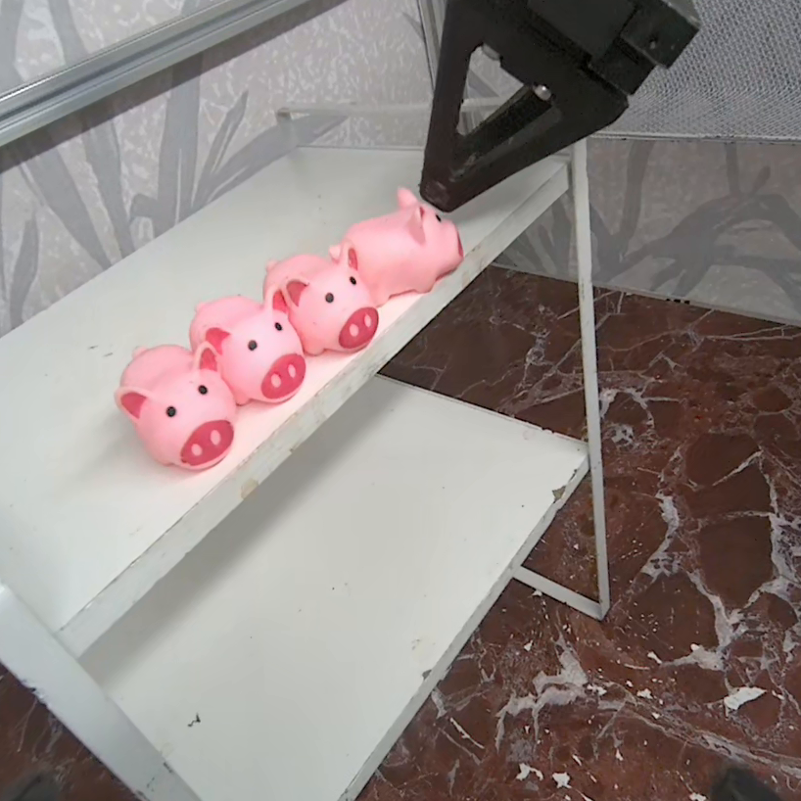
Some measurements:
A grasp on the pink pig seen at <176, 400> requires a jaw opening of about 0.030 m.
